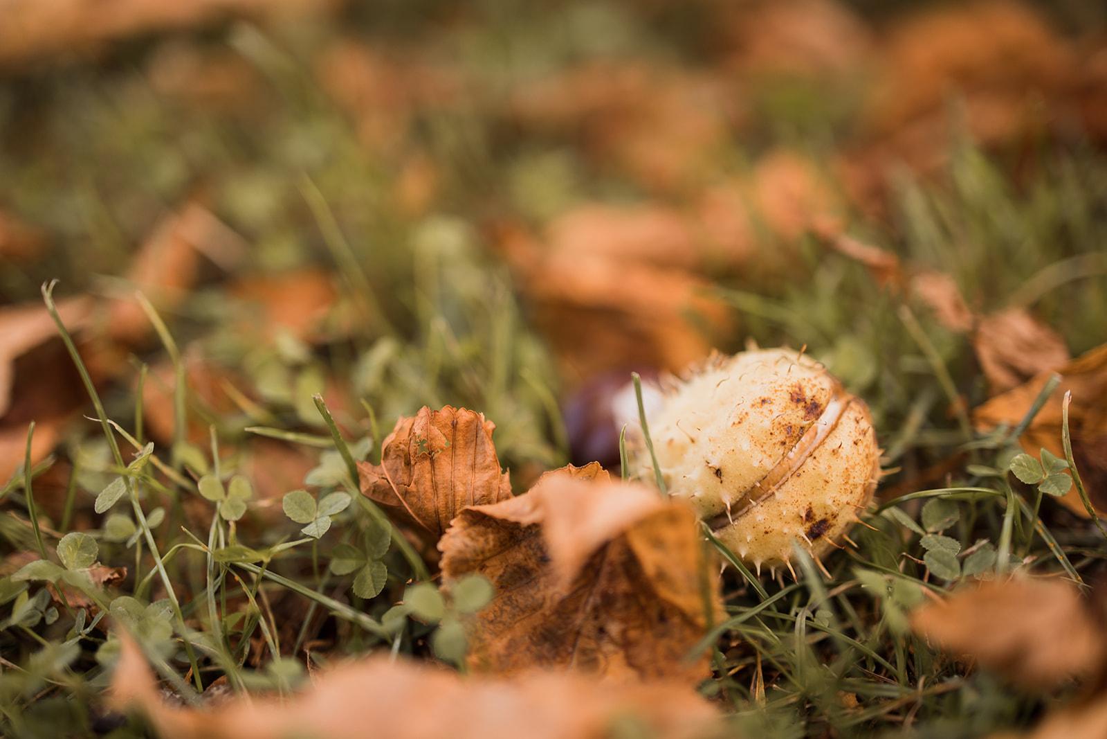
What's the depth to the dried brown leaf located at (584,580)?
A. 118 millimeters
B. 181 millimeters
B
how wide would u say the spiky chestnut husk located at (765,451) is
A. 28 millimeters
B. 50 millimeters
B
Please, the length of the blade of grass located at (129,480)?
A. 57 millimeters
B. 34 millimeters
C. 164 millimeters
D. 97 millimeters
D
